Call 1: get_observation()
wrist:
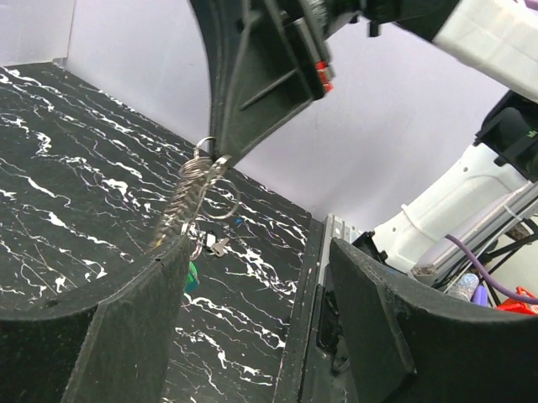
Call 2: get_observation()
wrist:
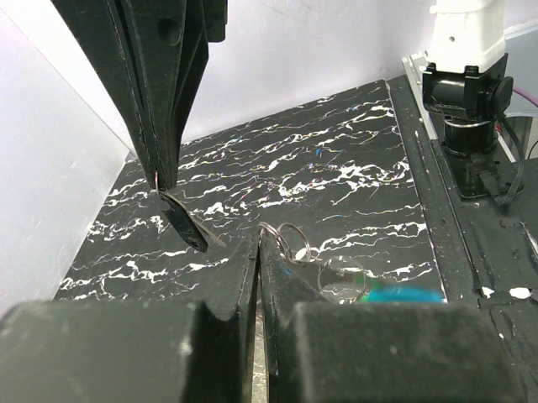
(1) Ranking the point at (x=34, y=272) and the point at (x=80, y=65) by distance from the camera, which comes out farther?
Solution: The point at (x=80, y=65), by depth.
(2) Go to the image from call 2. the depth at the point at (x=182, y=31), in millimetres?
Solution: About 115 mm.
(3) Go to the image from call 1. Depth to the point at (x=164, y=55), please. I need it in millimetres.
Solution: It's about 724 mm away.
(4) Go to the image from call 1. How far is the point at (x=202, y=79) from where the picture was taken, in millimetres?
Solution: The camera is 727 mm from the point at (x=202, y=79).
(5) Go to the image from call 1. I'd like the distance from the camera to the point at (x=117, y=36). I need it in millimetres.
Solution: Maybe 733 mm.
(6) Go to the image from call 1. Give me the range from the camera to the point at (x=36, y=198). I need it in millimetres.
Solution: The point at (x=36, y=198) sits about 449 mm away.
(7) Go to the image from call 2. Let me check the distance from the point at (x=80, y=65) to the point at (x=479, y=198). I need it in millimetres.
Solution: Looks like 849 mm.
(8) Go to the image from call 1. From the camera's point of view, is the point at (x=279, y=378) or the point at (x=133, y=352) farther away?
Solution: The point at (x=279, y=378), by depth.
